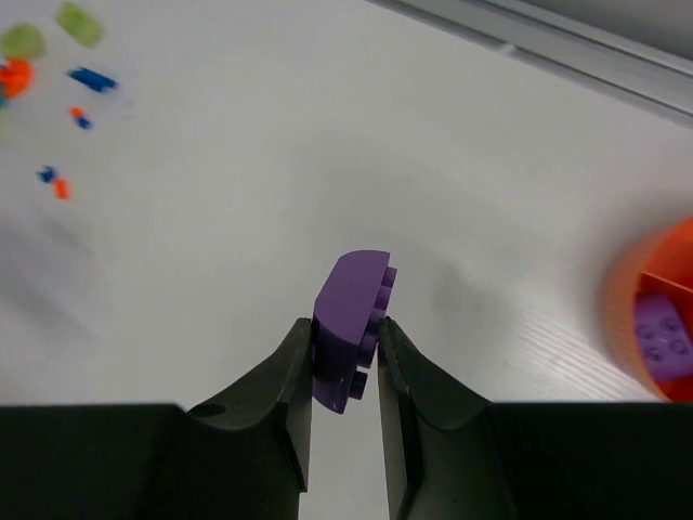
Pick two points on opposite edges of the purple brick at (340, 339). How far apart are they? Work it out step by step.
Real size ≈ 5.8 cm
Edge pixels: (322, 405), (366, 250)
Size in the image = √((366 - 322)² + (405 - 250)²) = 161 px
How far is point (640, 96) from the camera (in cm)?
36.8
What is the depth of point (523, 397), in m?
0.373
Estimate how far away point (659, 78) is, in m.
0.366
